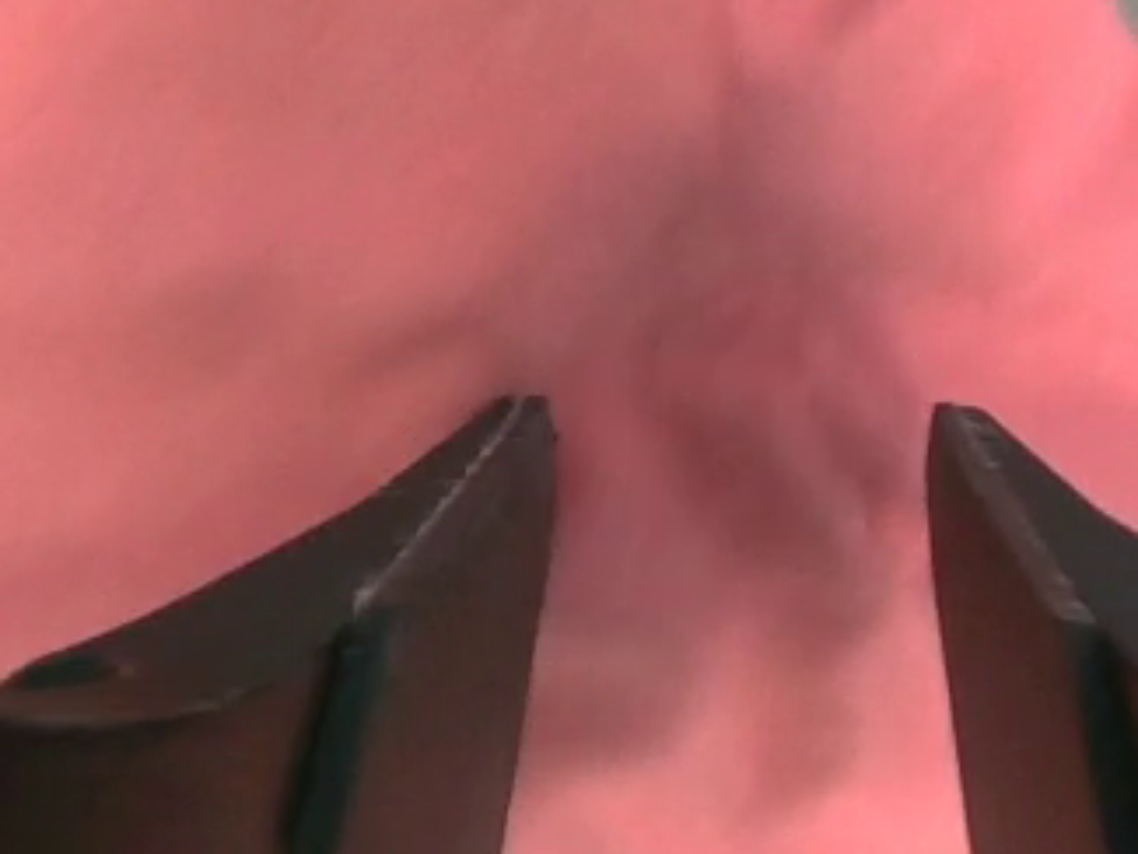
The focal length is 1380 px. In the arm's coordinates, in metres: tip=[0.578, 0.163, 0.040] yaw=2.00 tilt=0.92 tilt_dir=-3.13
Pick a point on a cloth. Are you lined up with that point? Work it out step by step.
Cloth: pixel (204, 54)
Where the gripper would land, going straight down: (671, 414)
Offset right in the picture ≈ -0.052 m
Offset up in the picture ≈ 0.040 m
Picture right, in the arm's axes = (cos(yaw), sin(yaw)) = (cos(2.00), sin(2.00)) = (-0.416, 0.909)
Picture up, in the arm's axes = (-sin(yaw), cos(yaw)) = (-0.909, -0.416)
Move = offset right · picture right + offset up · picture up = -0.052 · (-0.416, 0.909) + 0.040 · (-0.909, -0.416) = (-0.015, -0.064) m
Target = tip + move = (0.578, 0.163) + (-0.015, -0.064) = (0.563, 0.099) m
Length of the move = √((-0.015)² + (-0.064)²) = 0.066 m
Lined up (within 0.02 m)? 0.066 ≥ 0.02, so no
